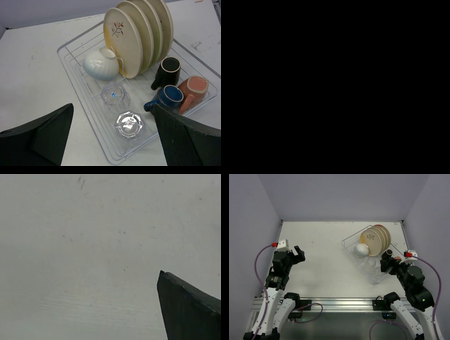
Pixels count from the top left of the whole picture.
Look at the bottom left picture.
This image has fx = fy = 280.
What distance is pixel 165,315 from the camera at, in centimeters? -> Looking through the camera, pixel 165,315 is about 13.9 cm away.
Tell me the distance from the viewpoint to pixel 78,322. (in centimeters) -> The image puts pixel 78,322 at a depth of 36.9 cm.
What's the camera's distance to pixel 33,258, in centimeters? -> Along the camera's viewing axis, pixel 33,258 is 37.1 cm out.
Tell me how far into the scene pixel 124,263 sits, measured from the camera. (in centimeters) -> The camera is separated from pixel 124,263 by 41.2 cm.
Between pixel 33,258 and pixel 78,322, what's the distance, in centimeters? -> Between pixel 33,258 and pixel 78,322, the distance is 10.5 cm.
